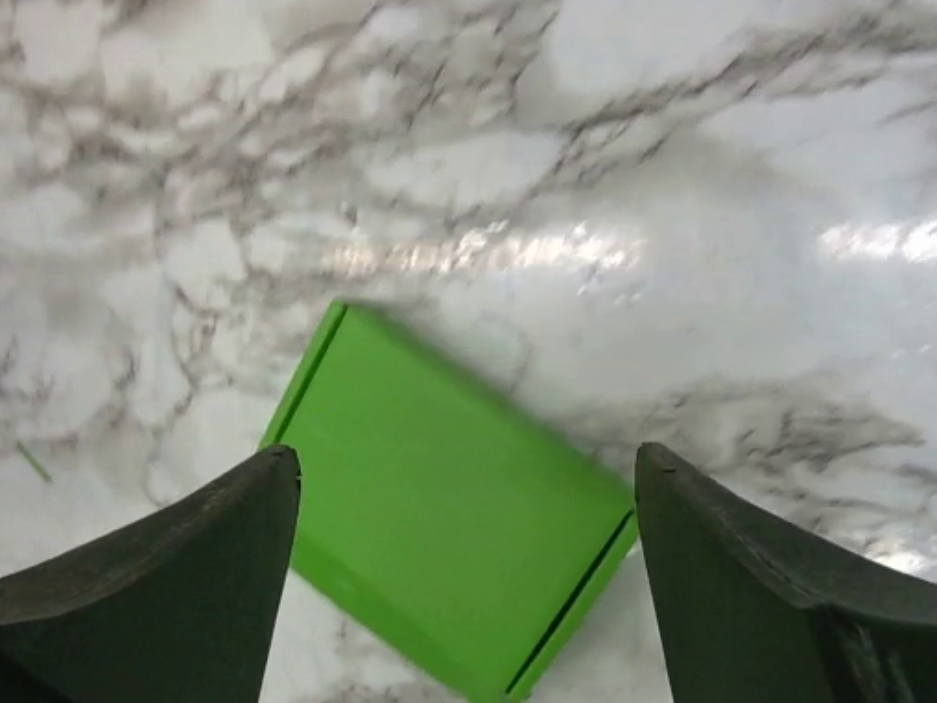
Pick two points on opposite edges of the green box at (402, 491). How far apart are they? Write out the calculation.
True size ≈ 12.9 cm
Endpoints: (281, 405), (582, 618)
Size in pixels = √((582 - 281)² + (618 - 405)²) = 369 px
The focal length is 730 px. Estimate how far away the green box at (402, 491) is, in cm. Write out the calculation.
Depth = focal length · true size / size in pixels = 730 · 12.9 / 369 = 25.5 cm
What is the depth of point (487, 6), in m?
0.252
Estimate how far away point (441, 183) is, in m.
0.263
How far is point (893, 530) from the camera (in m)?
0.217
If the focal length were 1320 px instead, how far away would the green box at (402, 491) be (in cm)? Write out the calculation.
Depth = focal length · true size / size in pixels = 1320 · 12.9 / 369 = 46.1 cm
